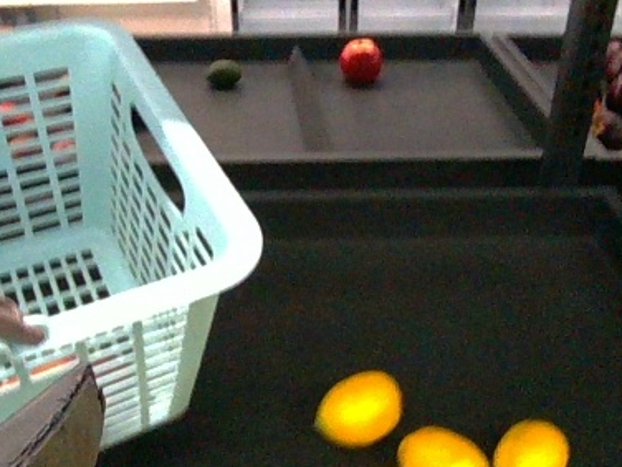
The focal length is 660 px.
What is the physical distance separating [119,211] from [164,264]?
4.36 inches

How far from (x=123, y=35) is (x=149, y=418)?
0.942 feet

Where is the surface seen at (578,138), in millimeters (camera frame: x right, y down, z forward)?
(366, -130, 904)

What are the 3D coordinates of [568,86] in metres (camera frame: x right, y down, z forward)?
(0.343, -0.196, 0.880)

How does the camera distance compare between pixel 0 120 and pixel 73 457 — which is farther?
pixel 0 120

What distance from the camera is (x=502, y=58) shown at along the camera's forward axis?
1311mm

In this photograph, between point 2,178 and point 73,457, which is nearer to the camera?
point 73,457

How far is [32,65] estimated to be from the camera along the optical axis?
19.27 inches

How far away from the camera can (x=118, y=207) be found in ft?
1.821

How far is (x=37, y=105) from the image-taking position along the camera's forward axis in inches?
20.02

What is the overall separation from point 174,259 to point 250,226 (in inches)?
4.28

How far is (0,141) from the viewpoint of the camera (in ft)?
1.668

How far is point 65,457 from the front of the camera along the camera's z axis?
9.1 cm

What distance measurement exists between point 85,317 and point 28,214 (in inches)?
11.54

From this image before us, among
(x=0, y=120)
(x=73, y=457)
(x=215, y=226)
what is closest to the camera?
(x=73, y=457)

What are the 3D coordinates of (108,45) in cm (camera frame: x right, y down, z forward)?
(-15.5, -14.4, 49.9)

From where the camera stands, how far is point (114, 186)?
0.557 meters

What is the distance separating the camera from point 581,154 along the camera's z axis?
0.917 m

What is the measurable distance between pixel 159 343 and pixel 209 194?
0.089 metres

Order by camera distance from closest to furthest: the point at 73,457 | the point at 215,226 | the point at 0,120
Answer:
the point at 73,457
the point at 215,226
the point at 0,120

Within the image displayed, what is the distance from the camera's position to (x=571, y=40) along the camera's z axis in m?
0.865

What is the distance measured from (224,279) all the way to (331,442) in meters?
0.354
